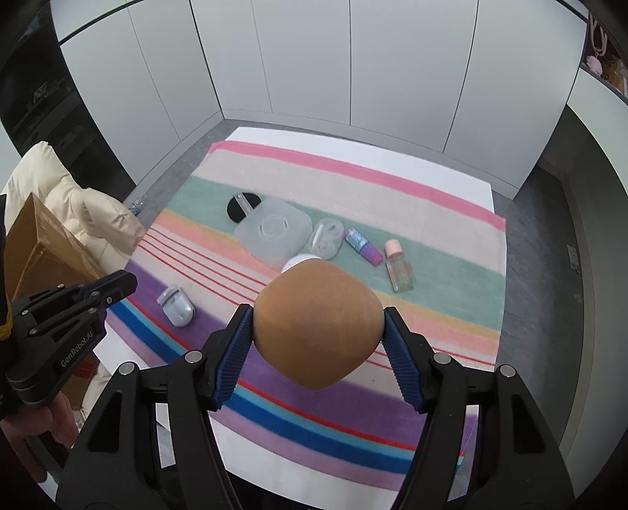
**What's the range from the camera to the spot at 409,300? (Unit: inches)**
Approx. 10.5 in.

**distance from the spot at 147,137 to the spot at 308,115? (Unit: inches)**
Approx. 34.7 in.

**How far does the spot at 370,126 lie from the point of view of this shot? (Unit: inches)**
Approx. 41.0 in.

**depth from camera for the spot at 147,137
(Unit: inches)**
Approx. 37.9 in.

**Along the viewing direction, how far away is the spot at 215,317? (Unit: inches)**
Approx. 10.6 in.

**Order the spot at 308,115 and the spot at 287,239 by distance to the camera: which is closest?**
The spot at 287,239.

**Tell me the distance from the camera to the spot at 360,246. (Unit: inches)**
Approx. 11.5 in.

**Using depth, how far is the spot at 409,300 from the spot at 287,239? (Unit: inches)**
Approx. 6.4 in.

